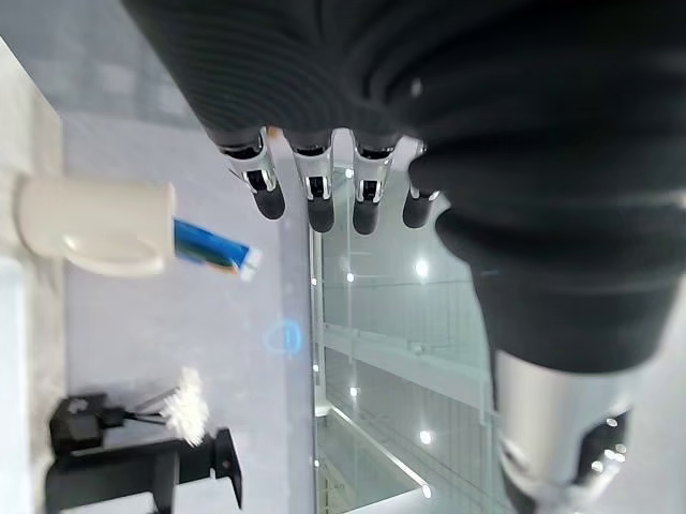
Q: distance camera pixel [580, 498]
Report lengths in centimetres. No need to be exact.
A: 8 cm.
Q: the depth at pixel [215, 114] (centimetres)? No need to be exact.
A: 7 cm.
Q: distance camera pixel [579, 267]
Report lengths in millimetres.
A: 53 mm.
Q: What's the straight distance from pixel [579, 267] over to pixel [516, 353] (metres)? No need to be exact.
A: 0.03 m.
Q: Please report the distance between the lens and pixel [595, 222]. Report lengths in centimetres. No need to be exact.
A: 5 cm.
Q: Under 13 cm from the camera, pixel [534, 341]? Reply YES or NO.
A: YES.
